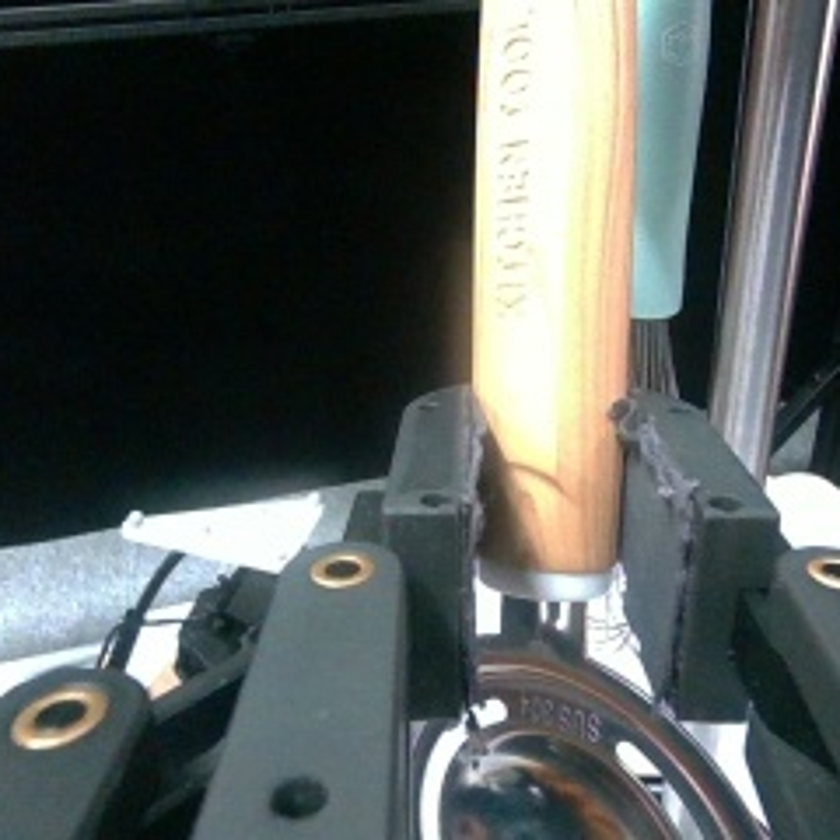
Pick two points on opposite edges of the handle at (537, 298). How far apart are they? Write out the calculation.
Actual size ≈ 2.2 cm
Edge pixels: (476, 297), (627, 301)
Apparent size = √((627 − 476)² + (301 − 297)²) = 151 px
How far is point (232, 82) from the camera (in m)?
1.022
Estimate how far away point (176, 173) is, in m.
1.058
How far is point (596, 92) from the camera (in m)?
0.102
